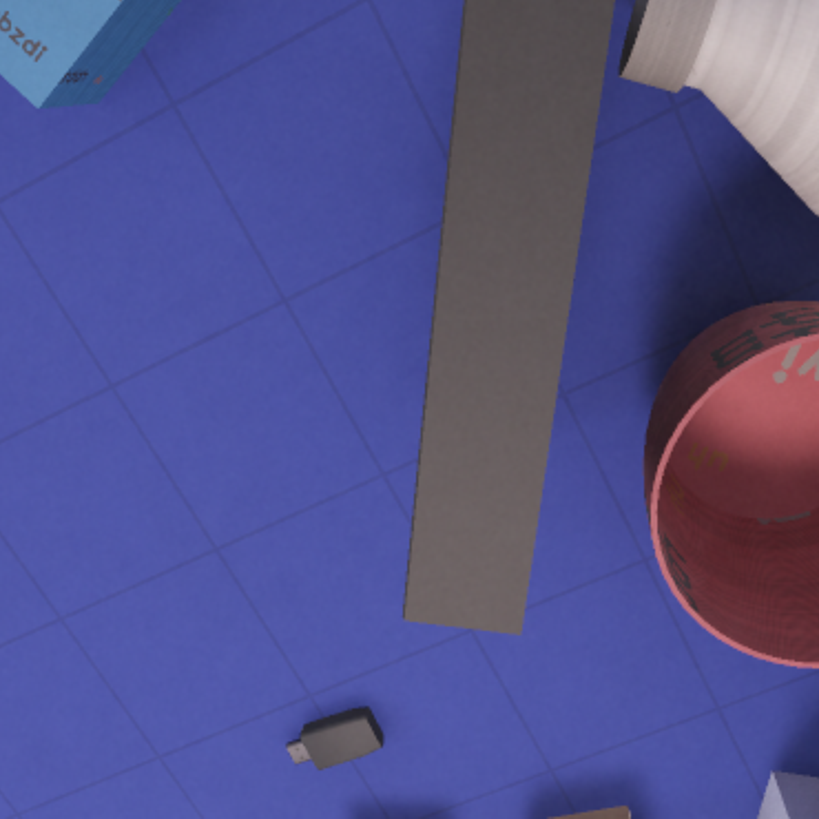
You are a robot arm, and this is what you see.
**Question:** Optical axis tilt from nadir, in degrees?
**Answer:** 21°

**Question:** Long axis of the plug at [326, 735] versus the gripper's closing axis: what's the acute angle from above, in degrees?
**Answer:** 24°

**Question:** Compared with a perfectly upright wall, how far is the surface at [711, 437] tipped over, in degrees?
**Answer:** 90°

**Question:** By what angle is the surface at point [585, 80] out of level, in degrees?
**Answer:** 0°

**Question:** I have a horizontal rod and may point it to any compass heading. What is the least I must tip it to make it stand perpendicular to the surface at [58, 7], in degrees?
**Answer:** 90°

